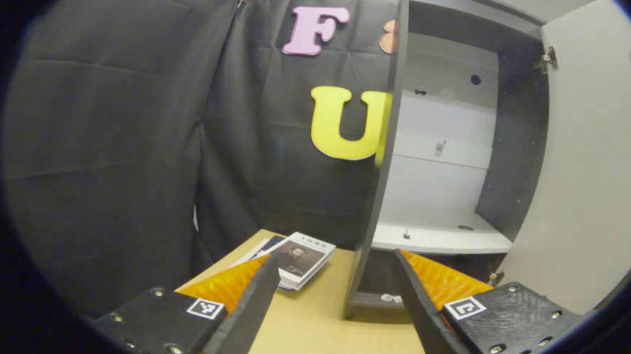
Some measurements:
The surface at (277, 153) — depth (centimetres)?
Approximately 98.5 centimetres.
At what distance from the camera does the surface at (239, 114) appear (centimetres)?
Approximately 96.4 centimetres.
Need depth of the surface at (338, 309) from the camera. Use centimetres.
Approximately 62.1 centimetres.
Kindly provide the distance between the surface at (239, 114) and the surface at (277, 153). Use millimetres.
Approximately 276 millimetres.
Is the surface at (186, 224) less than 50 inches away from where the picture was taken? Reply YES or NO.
YES.
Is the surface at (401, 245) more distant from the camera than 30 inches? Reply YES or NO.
NO.
